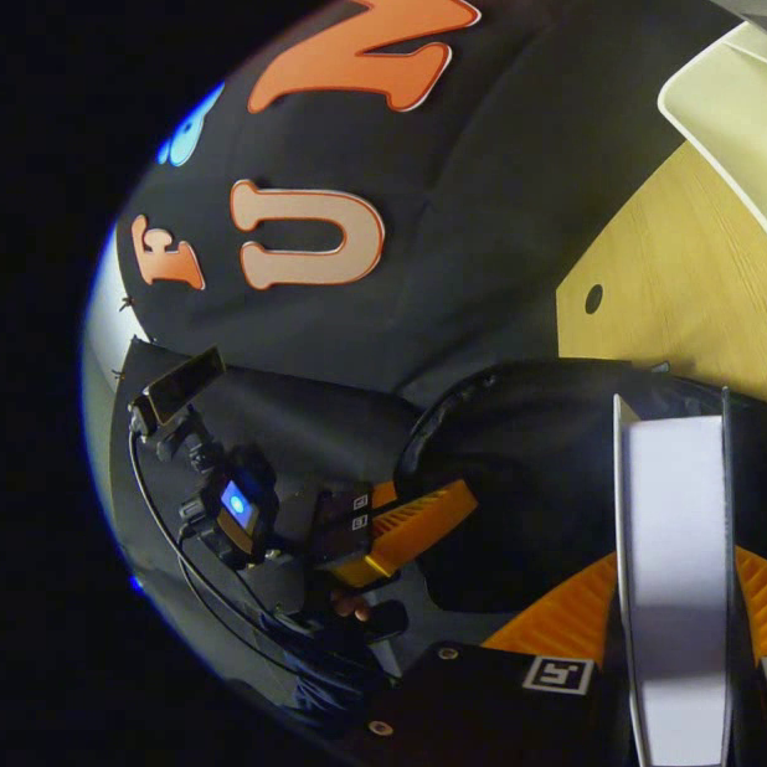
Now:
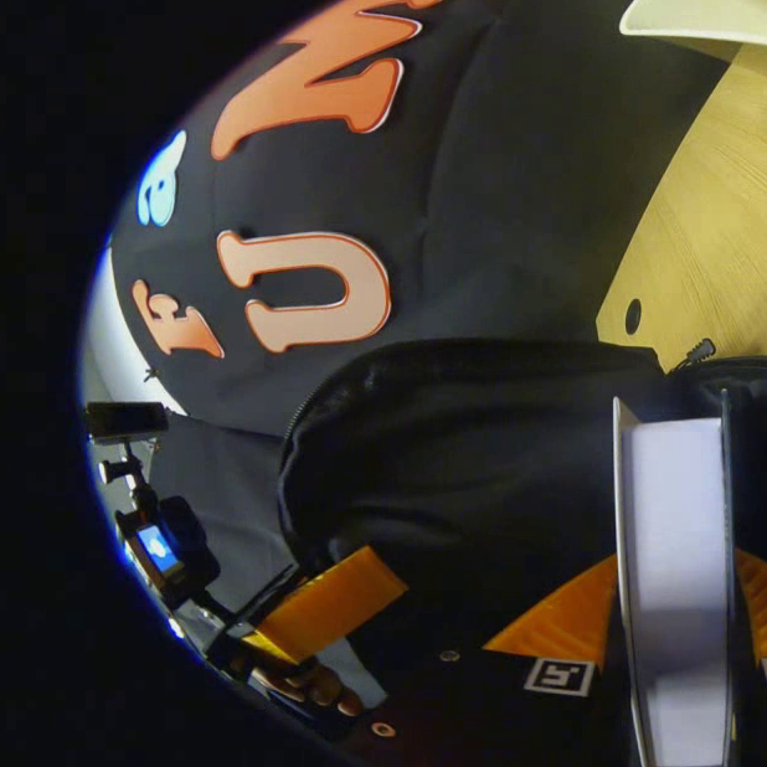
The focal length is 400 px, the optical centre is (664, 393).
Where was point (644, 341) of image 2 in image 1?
[598, 322]
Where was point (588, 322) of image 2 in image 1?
[550, 291]
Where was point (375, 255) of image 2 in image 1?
[379, 215]
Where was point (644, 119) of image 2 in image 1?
[644, 135]
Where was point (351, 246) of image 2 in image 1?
[359, 206]
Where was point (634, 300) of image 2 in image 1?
[597, 286]
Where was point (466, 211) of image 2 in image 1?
[469, 189]
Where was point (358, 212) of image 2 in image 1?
[372, 178]
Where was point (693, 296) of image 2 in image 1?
[649, 301]
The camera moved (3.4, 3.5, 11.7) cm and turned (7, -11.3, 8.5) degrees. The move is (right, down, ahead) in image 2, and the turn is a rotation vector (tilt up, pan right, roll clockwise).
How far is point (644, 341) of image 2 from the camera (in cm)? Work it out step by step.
Same point in image 1: (598, 322)
Lens distortion: too large to triangulate
Estimated depth ≈ 53.1 cm
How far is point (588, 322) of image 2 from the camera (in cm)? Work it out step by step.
Same point in image 1: (550, 291)
Lens distortion: too large to triangulate
Estimated depth ≈ 74.4 cm
